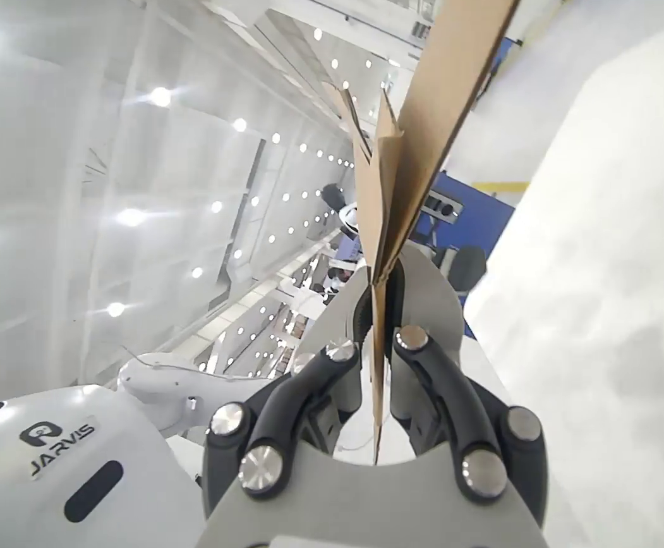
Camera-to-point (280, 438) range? ~6.8 centimetres
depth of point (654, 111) ~32.8 centimetres
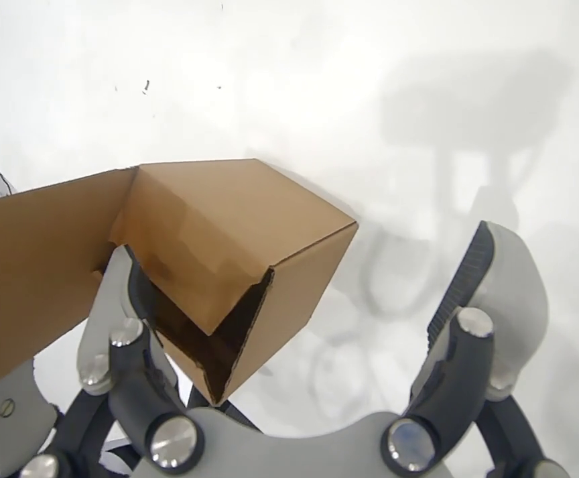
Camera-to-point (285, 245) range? ~12.4 centimetres
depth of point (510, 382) ~7.6 centimetres
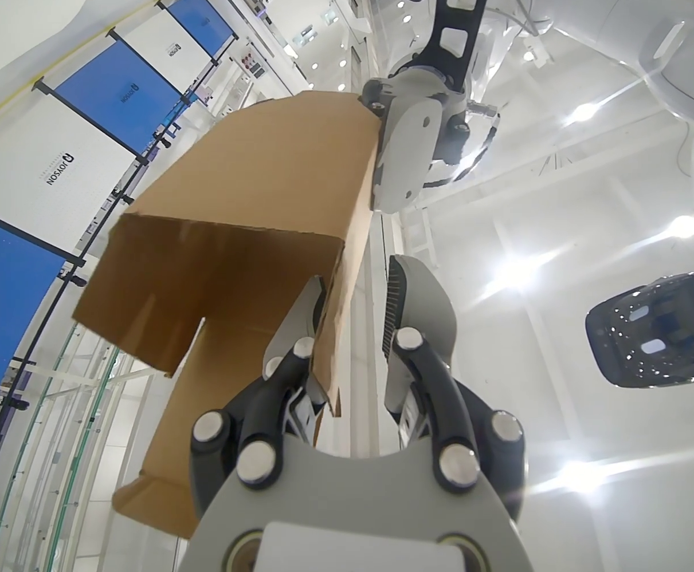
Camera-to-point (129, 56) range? ~328.0 centimetres
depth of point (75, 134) ~268.4 centimetres
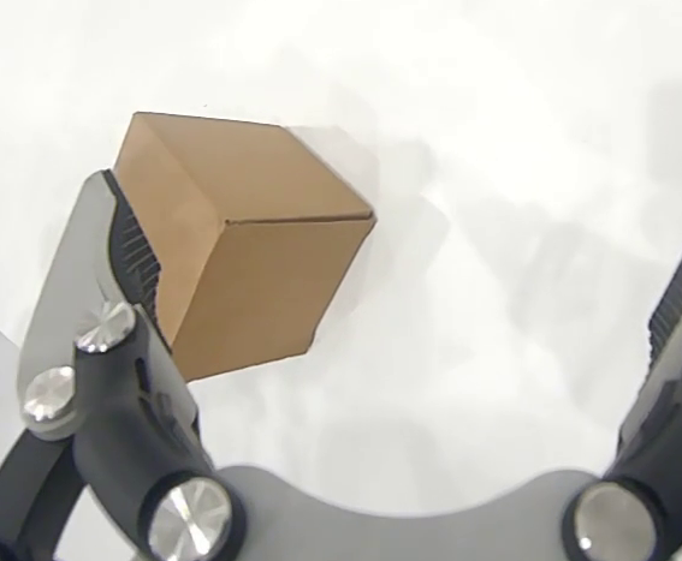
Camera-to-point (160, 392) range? ~8.6 centimetres
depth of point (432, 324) ~24.7 centimetres
